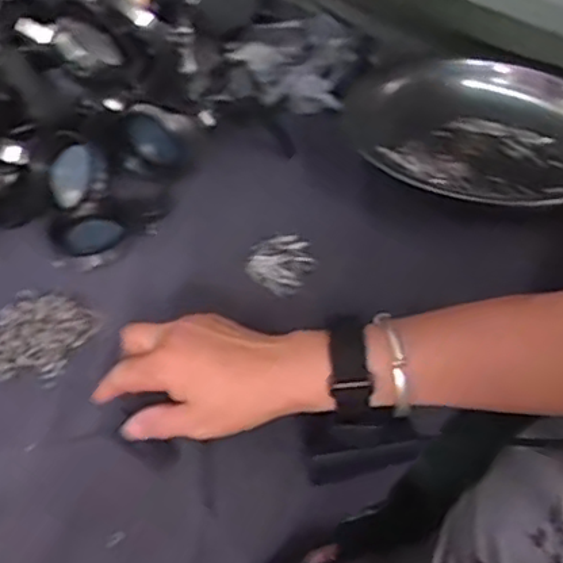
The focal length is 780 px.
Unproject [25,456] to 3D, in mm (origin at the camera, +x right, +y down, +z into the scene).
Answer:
(-166, 113, 502)

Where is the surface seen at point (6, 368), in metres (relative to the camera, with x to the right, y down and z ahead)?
(-0.197, 0.062, 0.555)

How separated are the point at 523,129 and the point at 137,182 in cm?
39.0

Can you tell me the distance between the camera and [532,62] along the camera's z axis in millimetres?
797

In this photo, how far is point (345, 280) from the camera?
2.178ft

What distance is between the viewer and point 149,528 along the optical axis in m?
0.47

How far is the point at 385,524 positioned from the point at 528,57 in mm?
523

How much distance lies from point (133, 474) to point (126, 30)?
0.46 metres

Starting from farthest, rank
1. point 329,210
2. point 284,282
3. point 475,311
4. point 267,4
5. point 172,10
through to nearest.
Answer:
point 267,4 > point 172,10 > point 329,210 > point 284,282 > point 475,311

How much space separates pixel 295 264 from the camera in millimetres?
646

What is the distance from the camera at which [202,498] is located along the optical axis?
48.2 cm

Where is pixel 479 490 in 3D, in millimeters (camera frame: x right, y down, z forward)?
(208, 219, 820)

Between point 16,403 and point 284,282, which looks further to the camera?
point 284,282

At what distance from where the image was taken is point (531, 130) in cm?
78.3

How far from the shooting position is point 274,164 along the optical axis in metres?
0.74

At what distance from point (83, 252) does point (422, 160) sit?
0.33 metres

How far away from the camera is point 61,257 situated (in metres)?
0.64

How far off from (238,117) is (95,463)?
1.248 ft

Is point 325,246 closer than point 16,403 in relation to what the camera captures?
No

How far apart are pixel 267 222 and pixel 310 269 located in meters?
0.06

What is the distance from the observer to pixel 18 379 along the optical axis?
0.55m

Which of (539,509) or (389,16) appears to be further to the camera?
(389,16)

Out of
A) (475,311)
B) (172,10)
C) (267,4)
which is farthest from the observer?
(267,4)
